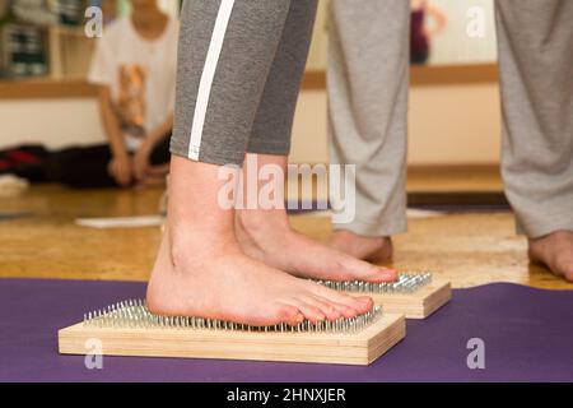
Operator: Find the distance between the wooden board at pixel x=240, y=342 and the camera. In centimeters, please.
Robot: Roughly 184.7 centimeters
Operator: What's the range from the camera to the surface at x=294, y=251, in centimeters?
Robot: Roughly 221.7 centimeters
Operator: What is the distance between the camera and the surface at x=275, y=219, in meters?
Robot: Roughly 2.225 meters
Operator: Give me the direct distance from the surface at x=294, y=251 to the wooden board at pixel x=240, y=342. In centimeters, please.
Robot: Roughly 38.8 centimeters
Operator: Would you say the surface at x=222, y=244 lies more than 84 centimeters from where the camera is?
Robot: Yes
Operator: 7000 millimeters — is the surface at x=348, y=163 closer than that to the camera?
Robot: Yes
